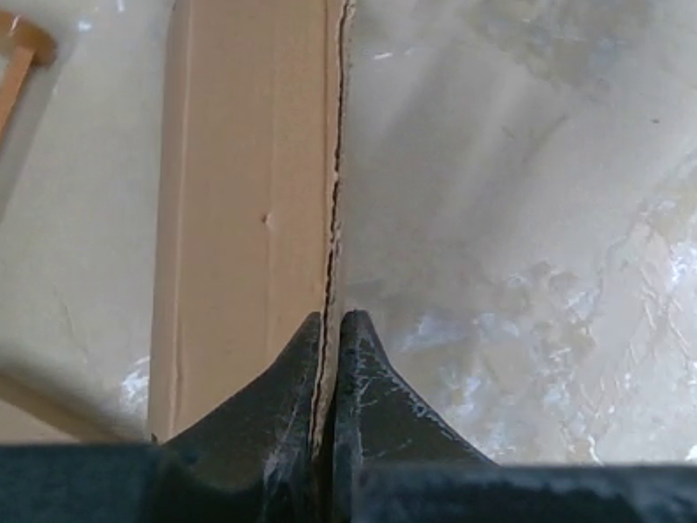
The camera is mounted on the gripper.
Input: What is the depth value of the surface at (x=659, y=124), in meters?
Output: Its depth is about 0.326 meters.
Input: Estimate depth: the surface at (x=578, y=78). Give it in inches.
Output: 13.1 inches.
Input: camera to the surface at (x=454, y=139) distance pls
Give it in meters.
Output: Roughly 0.331 meters.
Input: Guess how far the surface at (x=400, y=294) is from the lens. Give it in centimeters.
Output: Roughly 32.3 centimeters from the viewpoint.
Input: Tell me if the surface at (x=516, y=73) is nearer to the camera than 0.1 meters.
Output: nope
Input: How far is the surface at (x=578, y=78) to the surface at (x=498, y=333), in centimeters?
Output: Roughly 13.3 centimeters in a straight line.
